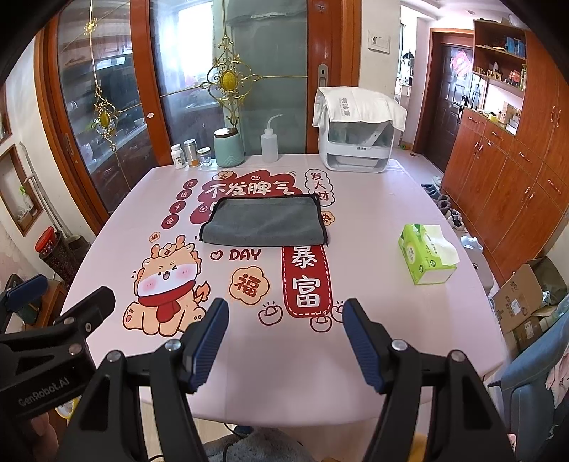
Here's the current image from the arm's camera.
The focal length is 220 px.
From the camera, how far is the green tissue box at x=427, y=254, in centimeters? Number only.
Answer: 38
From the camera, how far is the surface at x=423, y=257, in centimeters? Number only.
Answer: 38
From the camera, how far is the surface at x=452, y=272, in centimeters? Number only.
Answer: 38
